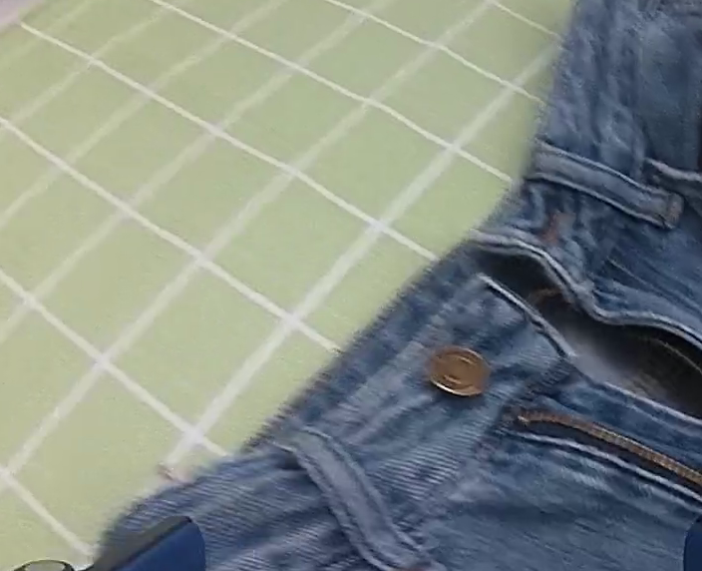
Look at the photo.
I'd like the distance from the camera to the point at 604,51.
~26.7 cm

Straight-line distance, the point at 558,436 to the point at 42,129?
~22.3 cm

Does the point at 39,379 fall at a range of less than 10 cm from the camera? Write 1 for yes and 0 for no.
0

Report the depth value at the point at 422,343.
~21.3 cm

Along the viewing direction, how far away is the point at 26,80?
~29.0 cm

